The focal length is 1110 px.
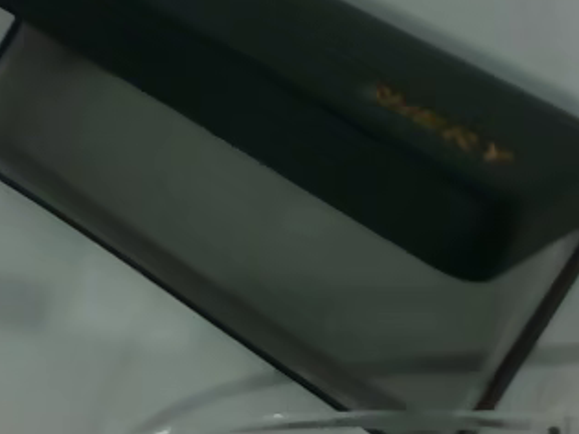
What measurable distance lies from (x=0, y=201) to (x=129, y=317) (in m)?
0.053

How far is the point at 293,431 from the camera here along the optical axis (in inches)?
10.47

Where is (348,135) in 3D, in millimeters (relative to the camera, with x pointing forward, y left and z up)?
(193, -10, 14)

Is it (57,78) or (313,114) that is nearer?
(313,114)

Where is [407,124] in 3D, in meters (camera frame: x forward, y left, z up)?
(0.198, -0.021, 0.016)

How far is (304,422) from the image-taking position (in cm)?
26.5

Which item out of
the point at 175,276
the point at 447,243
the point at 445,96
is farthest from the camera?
the point at 175,276

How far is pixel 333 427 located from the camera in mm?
262

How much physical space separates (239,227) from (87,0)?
0.077m

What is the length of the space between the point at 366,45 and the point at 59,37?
6.6 cm

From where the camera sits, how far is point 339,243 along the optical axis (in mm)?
268

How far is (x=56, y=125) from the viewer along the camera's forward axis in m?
0.301

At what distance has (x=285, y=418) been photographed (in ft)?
0.877

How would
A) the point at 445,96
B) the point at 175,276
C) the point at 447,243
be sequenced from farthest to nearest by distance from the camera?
the point at 175,276
the point at 445,96
the point at 447,243

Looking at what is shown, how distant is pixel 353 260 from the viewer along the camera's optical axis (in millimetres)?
266

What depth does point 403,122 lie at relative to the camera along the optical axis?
7.84 inches

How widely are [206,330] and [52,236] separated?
0.175 ft

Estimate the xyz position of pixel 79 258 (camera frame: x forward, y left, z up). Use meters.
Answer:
(0.296, 0.056, -0.011)

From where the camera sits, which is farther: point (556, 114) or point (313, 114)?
point (556, 114)

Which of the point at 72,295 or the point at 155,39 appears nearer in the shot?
the point at 155,39

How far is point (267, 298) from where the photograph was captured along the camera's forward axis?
27.2 centimetres

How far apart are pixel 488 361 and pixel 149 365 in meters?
0.087

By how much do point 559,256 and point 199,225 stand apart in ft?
0.293
